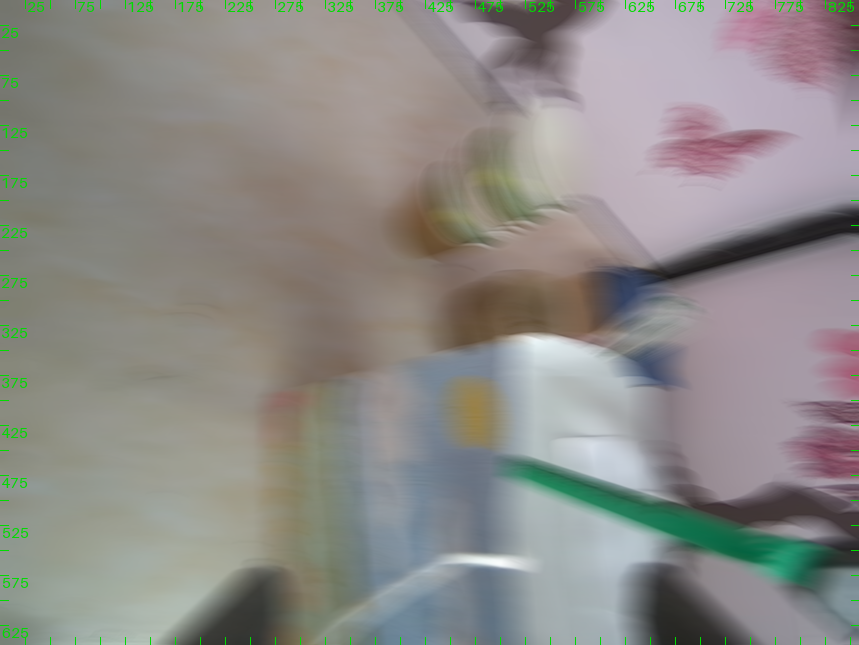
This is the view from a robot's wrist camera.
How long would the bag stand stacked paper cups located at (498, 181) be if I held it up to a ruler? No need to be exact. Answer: about 20 cm
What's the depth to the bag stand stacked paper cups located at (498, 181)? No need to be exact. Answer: about 36 cm
